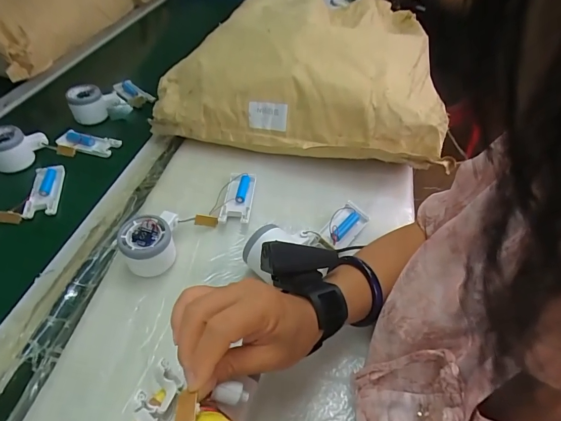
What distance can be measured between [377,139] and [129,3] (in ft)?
2.830

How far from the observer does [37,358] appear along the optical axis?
1.214 ft

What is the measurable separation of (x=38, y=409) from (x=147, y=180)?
31.6 centimetres

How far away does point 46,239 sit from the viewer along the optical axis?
0.498m

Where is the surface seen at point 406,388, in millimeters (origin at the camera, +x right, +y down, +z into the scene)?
(100, 141, 285)

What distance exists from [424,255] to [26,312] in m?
0.421

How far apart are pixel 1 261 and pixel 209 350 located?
1.395 ft

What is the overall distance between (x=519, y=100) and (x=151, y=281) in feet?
2.859

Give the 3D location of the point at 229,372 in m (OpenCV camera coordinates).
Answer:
(-0.035, 0.112, 0.250)

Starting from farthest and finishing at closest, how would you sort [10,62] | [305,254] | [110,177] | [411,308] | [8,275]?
[10,62] > [110,177] > [8,275] > [305,254] > [411,308]

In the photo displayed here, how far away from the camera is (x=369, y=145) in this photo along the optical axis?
20.26 inches

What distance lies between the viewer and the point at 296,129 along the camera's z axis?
0.547 meters

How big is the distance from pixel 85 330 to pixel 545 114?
3.312 ft

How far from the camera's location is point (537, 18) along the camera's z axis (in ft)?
2.447

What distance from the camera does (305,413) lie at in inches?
13.35

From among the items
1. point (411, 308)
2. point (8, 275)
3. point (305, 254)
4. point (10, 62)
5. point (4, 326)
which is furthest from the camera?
point (10, 62)

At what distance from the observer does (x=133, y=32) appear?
112.7 cm

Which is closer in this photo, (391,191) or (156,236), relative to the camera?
(156,236)

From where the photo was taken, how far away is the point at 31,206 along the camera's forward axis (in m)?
0.511

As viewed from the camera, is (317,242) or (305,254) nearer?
(305,254)

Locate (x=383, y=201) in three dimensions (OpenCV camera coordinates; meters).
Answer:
(0.155, -0.013, 0.541)

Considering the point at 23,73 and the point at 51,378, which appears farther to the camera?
the point at 23,73

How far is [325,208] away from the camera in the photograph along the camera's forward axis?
0.521 m
